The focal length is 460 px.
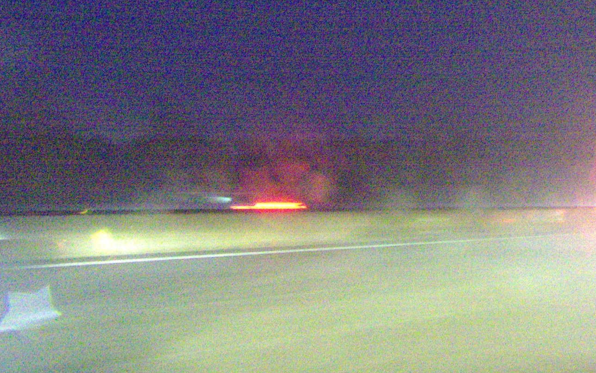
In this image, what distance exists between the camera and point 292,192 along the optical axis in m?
17.7

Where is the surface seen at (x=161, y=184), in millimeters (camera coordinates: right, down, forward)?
(-10553, -133, 37556)

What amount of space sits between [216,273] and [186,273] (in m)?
0.50

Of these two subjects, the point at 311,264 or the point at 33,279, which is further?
the point at 311,264

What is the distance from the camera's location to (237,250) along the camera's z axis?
1046 centimetres

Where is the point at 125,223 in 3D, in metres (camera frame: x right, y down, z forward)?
(-3.51, 0.74, 10.01)

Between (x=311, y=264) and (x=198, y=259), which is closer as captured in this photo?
(x=311, y=264)

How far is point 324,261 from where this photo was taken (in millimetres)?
8794

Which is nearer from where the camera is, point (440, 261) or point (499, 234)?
point (440, 261)

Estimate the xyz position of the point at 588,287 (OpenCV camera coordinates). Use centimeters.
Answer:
(450, 151, 656)

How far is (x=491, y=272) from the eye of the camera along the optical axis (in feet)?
25.1

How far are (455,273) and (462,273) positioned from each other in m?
0.12

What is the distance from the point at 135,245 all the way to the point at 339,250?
14.5ft

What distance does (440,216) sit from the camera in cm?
1351

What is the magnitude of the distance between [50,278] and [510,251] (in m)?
9.17

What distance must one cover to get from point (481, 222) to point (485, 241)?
2.85 m

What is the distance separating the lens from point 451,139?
5098 centimetres

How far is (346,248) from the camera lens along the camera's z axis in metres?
10.5

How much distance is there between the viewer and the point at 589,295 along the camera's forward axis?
19.9 feet

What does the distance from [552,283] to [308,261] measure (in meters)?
4.35

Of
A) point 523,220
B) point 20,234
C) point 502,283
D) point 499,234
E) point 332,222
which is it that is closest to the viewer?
point 502,283

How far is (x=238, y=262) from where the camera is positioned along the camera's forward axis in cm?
873

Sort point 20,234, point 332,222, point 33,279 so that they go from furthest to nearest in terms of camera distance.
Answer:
point 332,222 → point 20,234 → point 33,279
